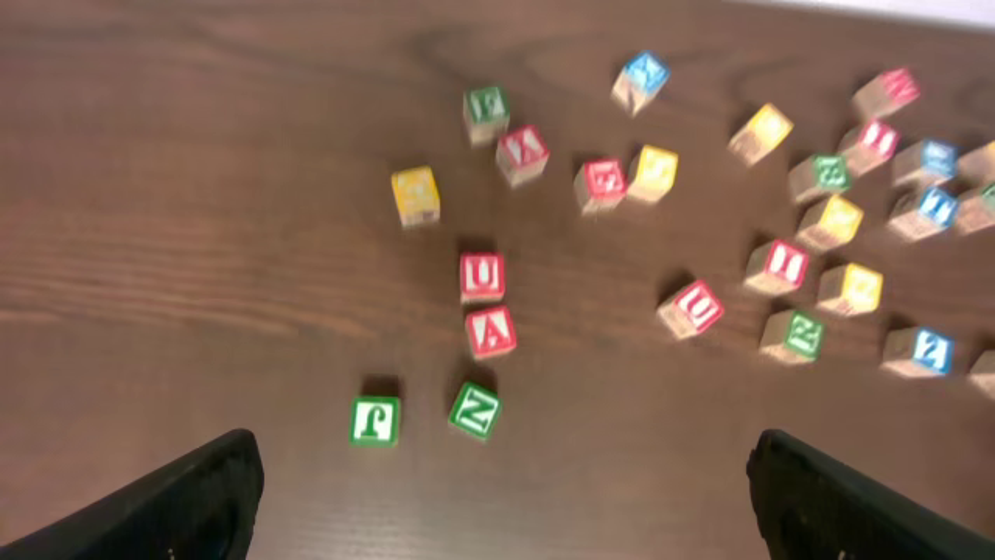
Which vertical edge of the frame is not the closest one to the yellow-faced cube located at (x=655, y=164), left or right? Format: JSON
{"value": "left"}
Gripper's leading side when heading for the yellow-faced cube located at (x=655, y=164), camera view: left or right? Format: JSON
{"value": "right"}
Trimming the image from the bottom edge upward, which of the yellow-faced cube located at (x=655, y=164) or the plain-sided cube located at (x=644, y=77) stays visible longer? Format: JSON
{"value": "the plain-sided cube"}
